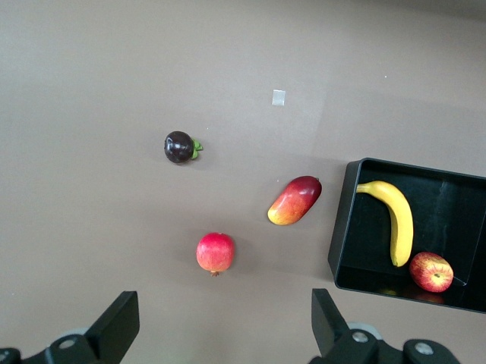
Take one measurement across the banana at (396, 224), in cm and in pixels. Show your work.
Actual size ≈ 16.0 cm
Opposite edges: (374, 181), (410, 252)
Apparent size = √((410 − 374)² + (252 − 181)²) = 80 px
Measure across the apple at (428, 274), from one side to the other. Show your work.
Actual size ≈ 7.2 cm
Opposite edges: (420, 287), (441, 257)
Apparent size = √((441 − 420)² + (287 − 257)²) = 37 px
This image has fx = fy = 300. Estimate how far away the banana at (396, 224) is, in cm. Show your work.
Depth = focal length × actual size / apparent size = 300 × 16.0 / 80 = 60.0 cm
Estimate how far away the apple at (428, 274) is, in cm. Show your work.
Depth = focal length × actual size / apparent size = 300 × 7.2 / 37 = 58.4 cm
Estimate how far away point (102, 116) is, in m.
0.609
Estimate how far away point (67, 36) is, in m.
0.593
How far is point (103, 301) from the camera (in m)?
0.657
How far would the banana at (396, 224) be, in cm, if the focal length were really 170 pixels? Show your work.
Depth = focal length × actual size / apparent size = 170 × 16.0 / 80 = 34.0 cm
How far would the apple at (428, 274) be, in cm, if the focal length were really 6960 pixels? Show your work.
Depth = focal length × actual size / apparent size = 6960 × 7.2 / 37 = 1354.4 cm
